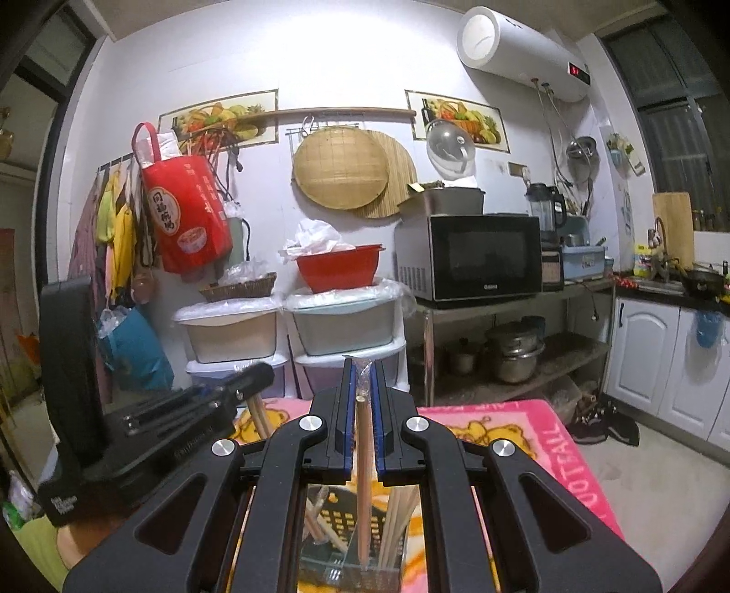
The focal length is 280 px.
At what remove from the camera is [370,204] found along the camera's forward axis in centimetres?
107.9

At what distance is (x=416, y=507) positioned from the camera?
357mm

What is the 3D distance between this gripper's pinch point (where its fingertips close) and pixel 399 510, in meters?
0.211

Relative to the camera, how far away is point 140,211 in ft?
2.847

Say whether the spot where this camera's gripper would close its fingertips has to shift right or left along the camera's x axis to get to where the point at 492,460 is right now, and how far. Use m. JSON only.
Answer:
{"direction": "right", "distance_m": 0.035}

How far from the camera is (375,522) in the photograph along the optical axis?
0.250 m

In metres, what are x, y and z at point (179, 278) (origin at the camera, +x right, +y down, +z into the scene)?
(-0.728, -0.085, 0.948)

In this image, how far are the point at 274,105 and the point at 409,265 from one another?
35.56 inches

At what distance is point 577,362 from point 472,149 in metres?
1.104

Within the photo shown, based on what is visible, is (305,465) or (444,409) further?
(444,409)

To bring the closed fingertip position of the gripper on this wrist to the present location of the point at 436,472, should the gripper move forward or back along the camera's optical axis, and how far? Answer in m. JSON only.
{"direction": "back", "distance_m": 0.069}

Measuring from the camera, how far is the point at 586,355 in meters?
1.043

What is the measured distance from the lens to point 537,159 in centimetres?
125.0

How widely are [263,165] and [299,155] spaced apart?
6.09 inches

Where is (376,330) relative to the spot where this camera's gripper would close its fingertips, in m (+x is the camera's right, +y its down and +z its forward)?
(0.040, 0.052, 0.685)

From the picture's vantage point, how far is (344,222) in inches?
42.83

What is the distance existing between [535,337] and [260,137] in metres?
1.361

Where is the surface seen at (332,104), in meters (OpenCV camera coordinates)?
(-0.130, -0.852, 1.005)

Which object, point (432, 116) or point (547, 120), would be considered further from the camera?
point (547, 120)

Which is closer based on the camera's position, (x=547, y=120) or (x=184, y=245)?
(x=184, y=245)

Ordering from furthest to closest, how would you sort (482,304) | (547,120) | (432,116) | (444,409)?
(547,120)
(432,116)
(482,304)
(444,409)

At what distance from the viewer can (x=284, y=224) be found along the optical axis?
104.2 cm

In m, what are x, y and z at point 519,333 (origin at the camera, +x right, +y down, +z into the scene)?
(0.608, 0.130, 0.958)

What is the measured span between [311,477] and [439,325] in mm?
1214

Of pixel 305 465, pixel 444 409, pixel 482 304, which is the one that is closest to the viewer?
pixel 305 465

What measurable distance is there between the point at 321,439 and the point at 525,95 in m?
2.017

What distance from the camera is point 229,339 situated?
29.90 inches
